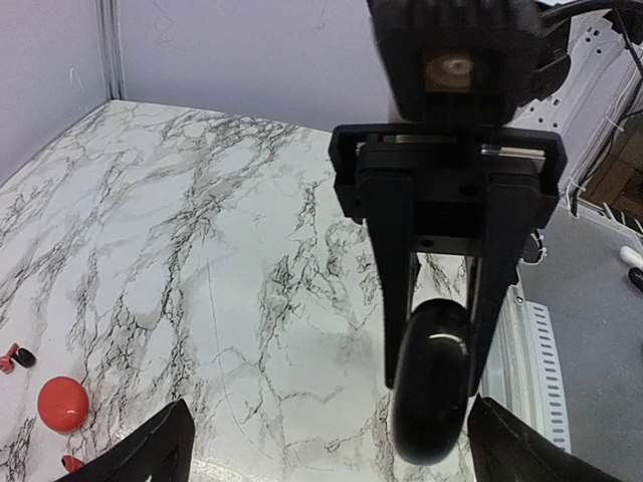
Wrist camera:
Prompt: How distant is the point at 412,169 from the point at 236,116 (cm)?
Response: 53.0 cm

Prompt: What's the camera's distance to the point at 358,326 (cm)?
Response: 32.1 cm

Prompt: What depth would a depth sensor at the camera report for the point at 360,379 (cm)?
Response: 28.5 cm

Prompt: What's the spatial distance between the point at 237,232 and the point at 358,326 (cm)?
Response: 17.2 cm

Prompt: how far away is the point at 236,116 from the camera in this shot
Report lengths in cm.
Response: 56.7 cm

